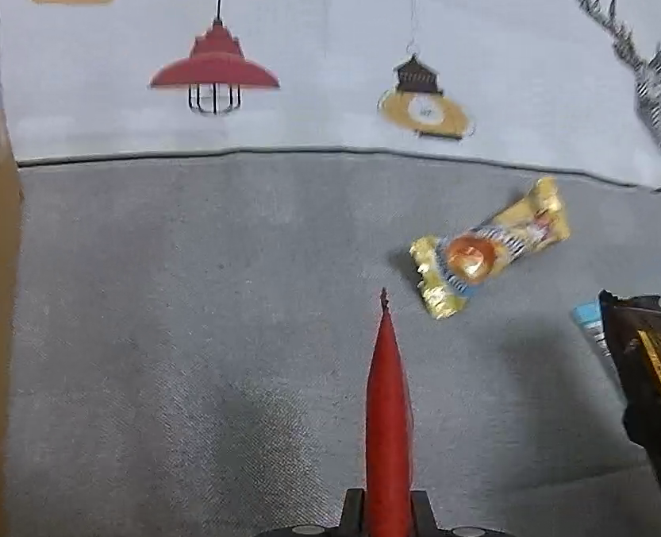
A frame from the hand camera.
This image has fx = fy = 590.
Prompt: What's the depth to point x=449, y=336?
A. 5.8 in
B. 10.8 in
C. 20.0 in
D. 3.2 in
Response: B

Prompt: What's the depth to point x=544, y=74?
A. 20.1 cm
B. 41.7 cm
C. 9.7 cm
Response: B

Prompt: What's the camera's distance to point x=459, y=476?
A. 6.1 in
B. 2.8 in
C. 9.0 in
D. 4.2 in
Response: C

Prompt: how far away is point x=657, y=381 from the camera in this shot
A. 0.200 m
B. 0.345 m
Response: A

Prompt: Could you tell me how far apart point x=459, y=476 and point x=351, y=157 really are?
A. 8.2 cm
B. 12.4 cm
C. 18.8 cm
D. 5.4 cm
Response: C

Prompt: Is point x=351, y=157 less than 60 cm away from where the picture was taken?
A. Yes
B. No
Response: A

